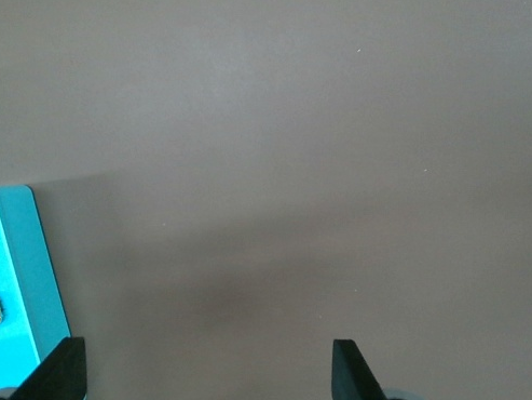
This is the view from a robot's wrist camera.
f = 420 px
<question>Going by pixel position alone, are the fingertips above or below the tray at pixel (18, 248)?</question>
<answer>below</answer>
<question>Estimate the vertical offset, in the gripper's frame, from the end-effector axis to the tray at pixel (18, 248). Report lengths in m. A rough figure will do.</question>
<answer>0.03 m down</answer>
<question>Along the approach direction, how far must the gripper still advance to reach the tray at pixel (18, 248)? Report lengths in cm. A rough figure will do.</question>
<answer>30 cm</answer>
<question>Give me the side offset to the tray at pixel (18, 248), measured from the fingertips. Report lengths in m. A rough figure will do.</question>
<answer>0.23 m to the left</answer>
